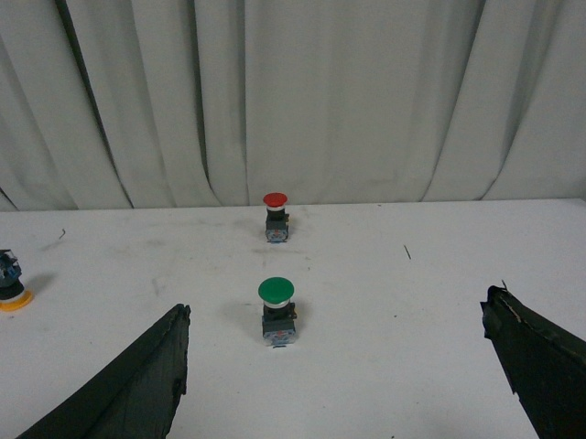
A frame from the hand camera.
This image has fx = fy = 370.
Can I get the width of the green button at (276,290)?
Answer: 3.6 centimeters
